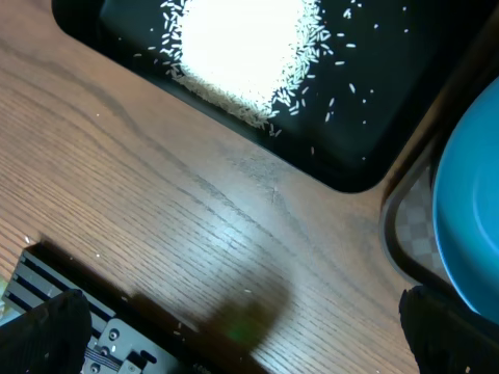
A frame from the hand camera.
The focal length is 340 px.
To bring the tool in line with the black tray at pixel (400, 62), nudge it right.
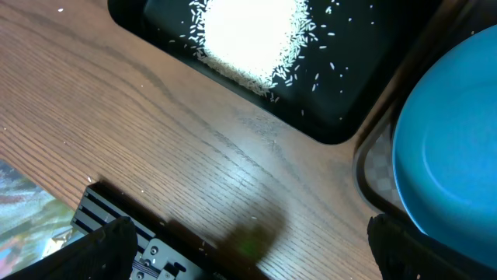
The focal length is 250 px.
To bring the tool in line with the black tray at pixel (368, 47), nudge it right.
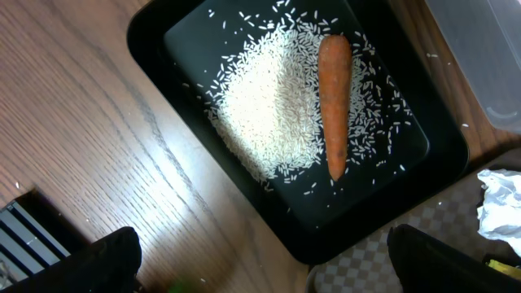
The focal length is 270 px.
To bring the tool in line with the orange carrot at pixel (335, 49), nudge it right.
